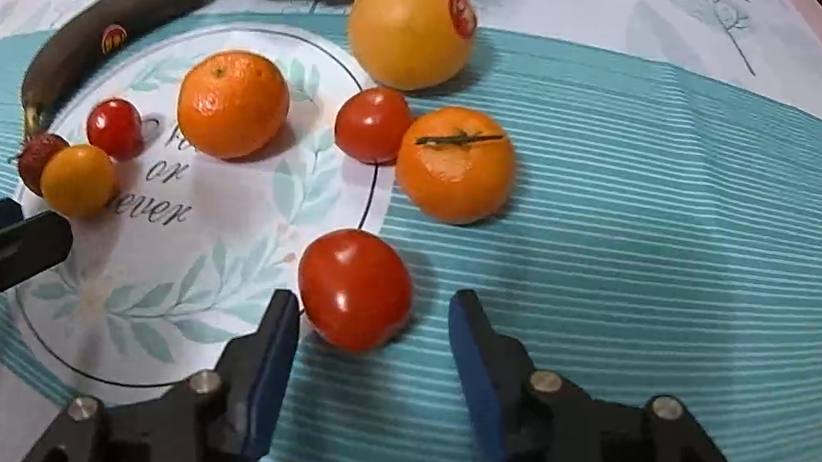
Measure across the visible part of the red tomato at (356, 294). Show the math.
True size ≈ 3.6 cm
Opposite edges: (339, 229), (372, 349)
Size in pixels = √((372 − 339)² + (349 − 229)²) = 124 px
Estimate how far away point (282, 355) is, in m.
0.10
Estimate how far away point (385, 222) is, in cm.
15.1
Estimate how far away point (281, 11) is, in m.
0.23
